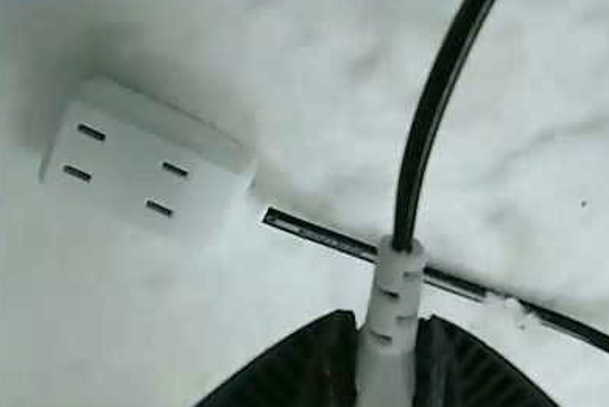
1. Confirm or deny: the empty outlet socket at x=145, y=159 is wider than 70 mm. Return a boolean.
false
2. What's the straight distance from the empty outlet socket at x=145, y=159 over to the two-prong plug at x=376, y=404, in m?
Approximately 0.106 m.
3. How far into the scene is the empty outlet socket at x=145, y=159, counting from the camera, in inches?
Maybe 7.6 in.
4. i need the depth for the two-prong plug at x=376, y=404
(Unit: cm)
12.6 cm from the camera.
